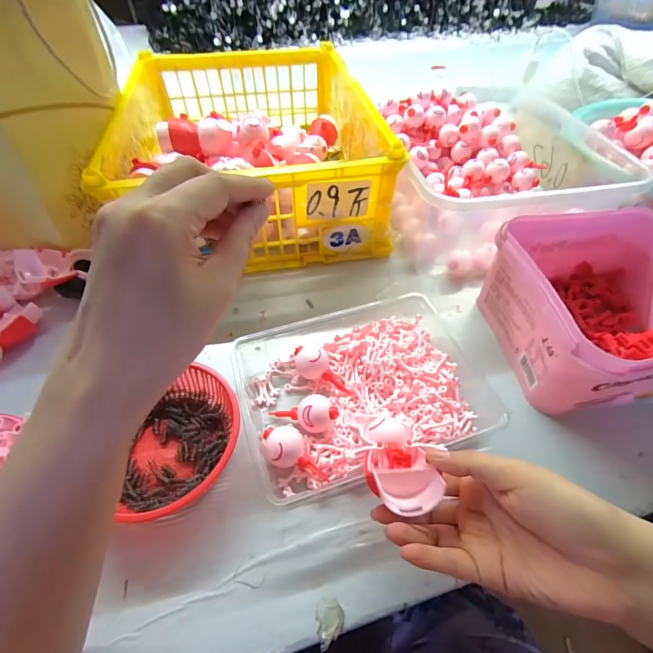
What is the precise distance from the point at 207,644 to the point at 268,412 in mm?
176

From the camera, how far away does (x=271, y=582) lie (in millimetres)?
275

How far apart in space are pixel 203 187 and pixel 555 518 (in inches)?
9.93

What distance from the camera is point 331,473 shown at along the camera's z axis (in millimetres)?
315

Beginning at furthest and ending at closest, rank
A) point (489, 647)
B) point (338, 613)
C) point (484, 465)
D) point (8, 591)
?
point (489, 647) → point (338, 613) → point (484, 465) → point (8, 591)

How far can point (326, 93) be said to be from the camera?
0.70 meters

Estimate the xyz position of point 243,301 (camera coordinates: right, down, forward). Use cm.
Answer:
(-10.8, -3.2, 46.3)

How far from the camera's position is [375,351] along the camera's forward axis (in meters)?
0.38

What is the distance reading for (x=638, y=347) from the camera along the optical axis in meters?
0.38

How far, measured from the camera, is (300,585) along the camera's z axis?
0.27 m

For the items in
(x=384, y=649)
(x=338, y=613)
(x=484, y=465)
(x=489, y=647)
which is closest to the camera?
(x=484, y=465)

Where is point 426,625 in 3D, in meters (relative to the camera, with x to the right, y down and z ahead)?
(0.126, 0.375, 0.449)

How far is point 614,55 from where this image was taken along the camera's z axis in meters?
0.69

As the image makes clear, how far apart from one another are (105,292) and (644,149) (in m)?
0.70

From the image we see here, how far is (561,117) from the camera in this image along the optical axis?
0.53m

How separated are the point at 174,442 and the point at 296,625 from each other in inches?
7.08

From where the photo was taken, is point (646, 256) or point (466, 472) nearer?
point (466, 472)

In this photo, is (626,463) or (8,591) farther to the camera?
(626,463)

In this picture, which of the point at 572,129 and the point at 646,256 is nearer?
the point at 646,256

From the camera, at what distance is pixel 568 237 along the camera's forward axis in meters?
0.41

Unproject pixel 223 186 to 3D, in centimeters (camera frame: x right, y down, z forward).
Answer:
(-5.1, -6.9, 17.6)

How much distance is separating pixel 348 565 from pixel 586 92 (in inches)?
36.40

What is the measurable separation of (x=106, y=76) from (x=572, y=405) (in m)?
0.65
